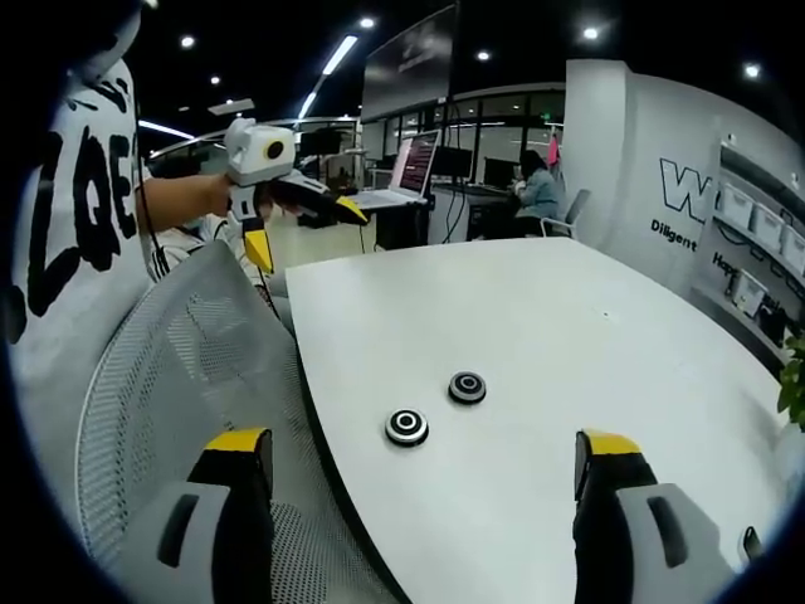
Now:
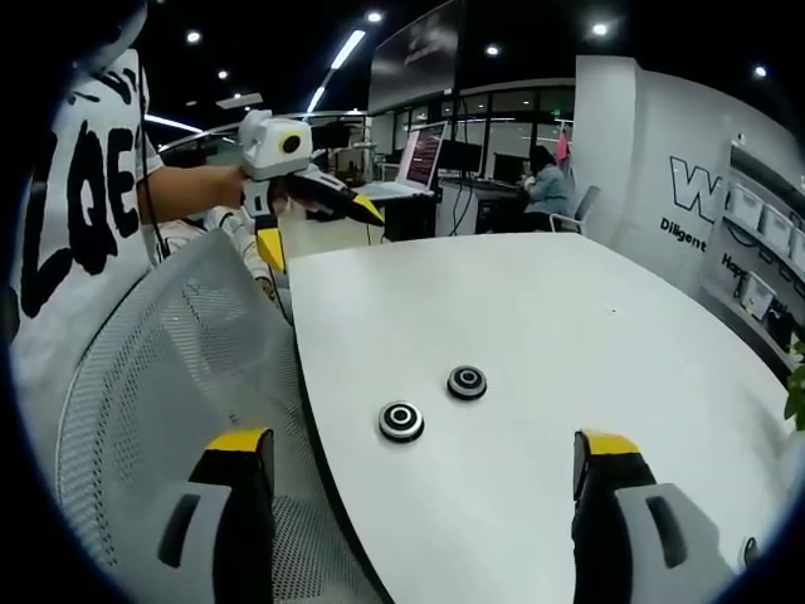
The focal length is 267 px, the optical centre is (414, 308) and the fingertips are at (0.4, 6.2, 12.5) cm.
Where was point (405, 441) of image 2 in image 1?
[410, 446]
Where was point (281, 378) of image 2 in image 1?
[282, 385]
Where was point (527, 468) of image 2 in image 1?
[528, 470]
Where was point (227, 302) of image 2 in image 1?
[227, 311]
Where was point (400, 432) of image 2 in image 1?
[406, 437]
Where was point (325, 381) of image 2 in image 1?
[329, 390]
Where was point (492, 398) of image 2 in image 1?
[491, 402]
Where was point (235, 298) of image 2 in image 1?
[235, 307]
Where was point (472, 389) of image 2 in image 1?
[472, 394]
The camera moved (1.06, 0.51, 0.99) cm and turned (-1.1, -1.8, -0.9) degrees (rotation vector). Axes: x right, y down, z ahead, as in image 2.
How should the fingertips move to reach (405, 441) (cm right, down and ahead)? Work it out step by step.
Same point in image 1: (410, 446)
Lens distortion: too large to triangulate
Depth ~ 23.2 cm
Right of the camera ~ -0.9 cm
Down from the camera ~ 12.8 cm
Offset = (right, down, depth) - fingertips = (-0.9, 12.8, 23.2) - (0.4, 6.2, 12.5) = (-1.3, 6.6, 10.7) cm
Between the fingers? no
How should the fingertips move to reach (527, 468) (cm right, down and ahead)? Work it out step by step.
Same point in image 1: (528, 470)
Lens distortion: too large to triangulate
Depth ~ 20.6 cm
Right of the camera ~ 11.0 cm
Down from the camera ~ 15.5 cm
Offset = (right, down, depth) - fingertips = (11.0, 15.5, 20.6) - (0.4, 6.2, 12.5) = (10.6, 9.3, 8.1) cm
Between the fingers? no
